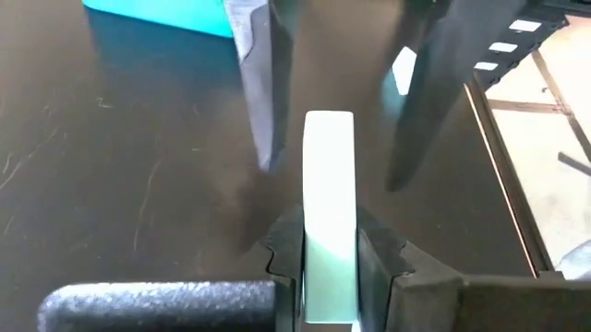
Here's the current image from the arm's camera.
**For the log: distance between pixel [191, 290] and pixel [470, 130], in m? Return JSON.**
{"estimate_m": 0.351}

**For the log: distance between pixel [155, 182] and pixel [242, 120], in m? Return JSON.**
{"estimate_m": 0.090}

**For the log: distance between pixel [268, 153] and pixel [17, 304], in m? Return JSON.**
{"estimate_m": 0.204}

**Compute the depth of pixel [268, 153] in camera coordinates. Measure in m. Return JSON.**
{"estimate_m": 0.094}

